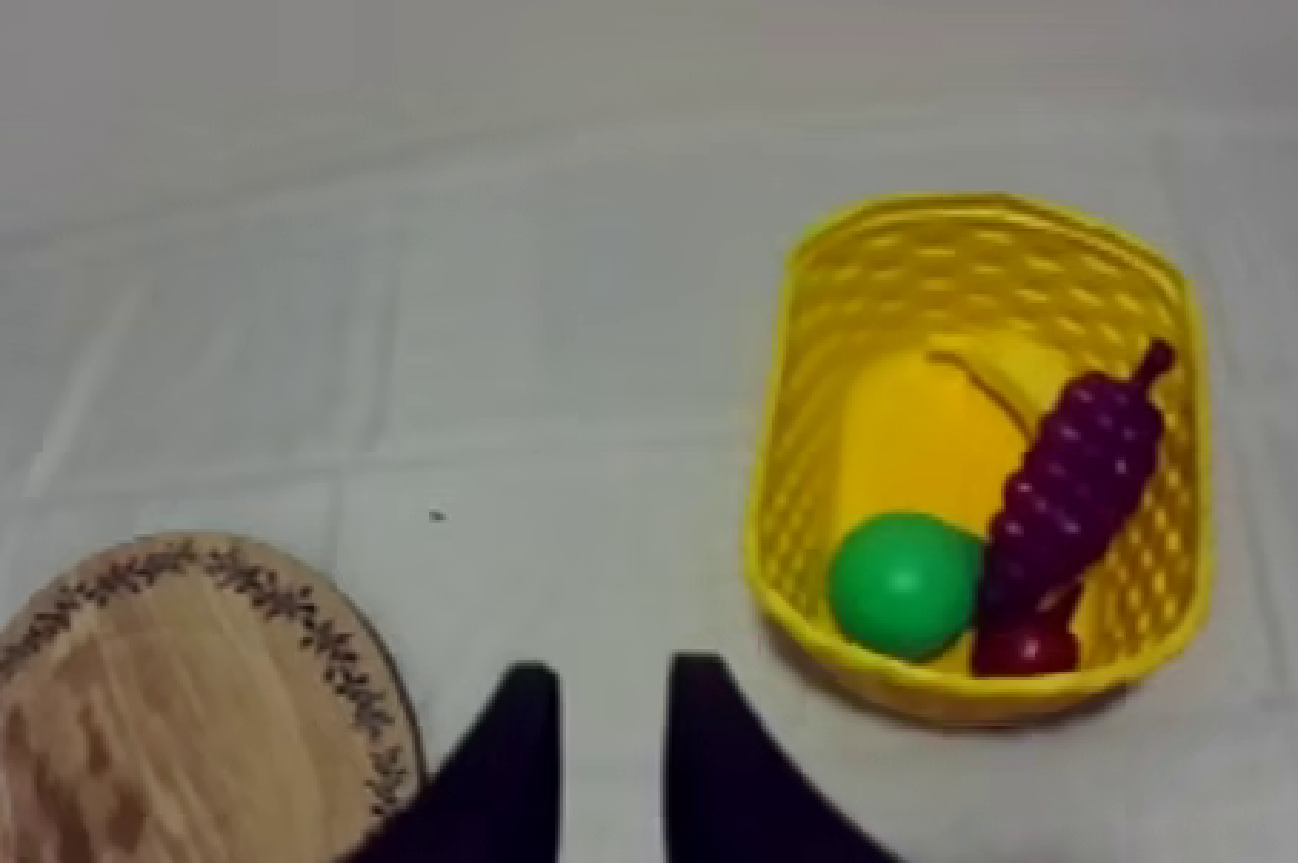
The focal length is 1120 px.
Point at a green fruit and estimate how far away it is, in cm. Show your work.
Location: (907, 564)
Edge pixels: (829, 569), (972, 598)
Size in the image = √((972 - 829)² + (598 - 569)²) = 146 px
Physical size ≈ 6.1 cm
Depth = focal length × physical size / size in the image = 1120 × 6.1 / 146 = 46.8 cm
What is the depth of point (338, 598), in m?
0.528
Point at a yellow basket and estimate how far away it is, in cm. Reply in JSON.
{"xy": [919, 270], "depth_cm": 50.1}
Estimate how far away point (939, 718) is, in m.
0.432
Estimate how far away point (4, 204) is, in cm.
68.7
